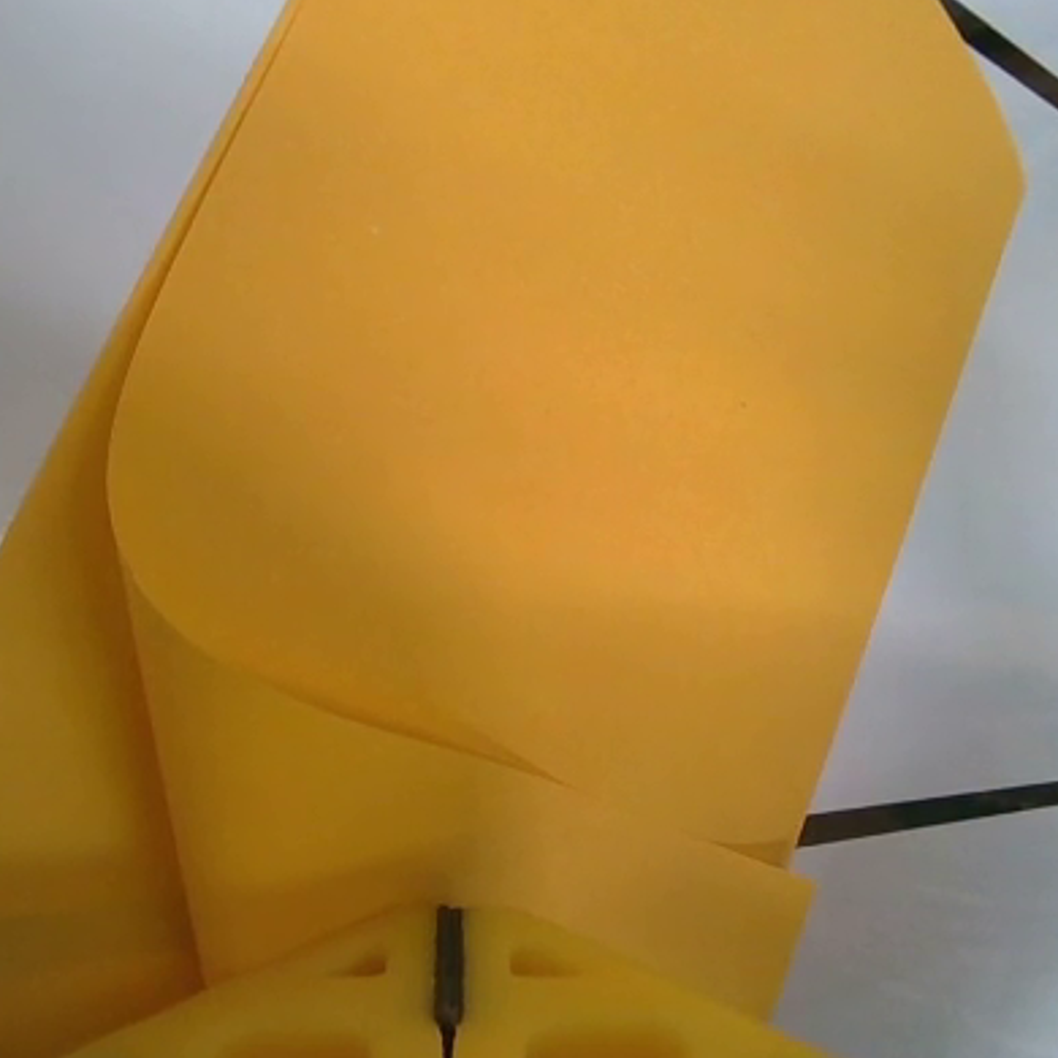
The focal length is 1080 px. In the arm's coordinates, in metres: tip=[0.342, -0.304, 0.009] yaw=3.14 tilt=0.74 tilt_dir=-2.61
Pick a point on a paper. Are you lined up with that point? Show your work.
Paper: pixel (573, 402)
Where the gripper would land if lowered straight down: (431, 951)
Error right in the picture ≈ 0.015 m
Error up in the picture ≈ 0.048 m
Picture right, in the arm's axes = (cos(yaw), sin(yaw)) = (cos(3.14), sin(3.14)) = (-1.000, 0.002)
Picture up, in the arm's axes = (-sin(yaw), cos(yaw)) = (-0.002, -1.000)
Move = error right × picture right + error up × picture up = 0.015 × (-1.000, 0.002) + 0.048 × (-0.002, -1.000) = (-0.015, -0.048) m
Goal = tip + move = (0.342, -0.304) + (-0.015, -0.048) = (0.327, -0.352) m
Length of the move = √((-0.015)² + (-0.048)²) = 0.050 m
Lined up (within 0.02 m)? 0.050 ≥ 0.02, so no
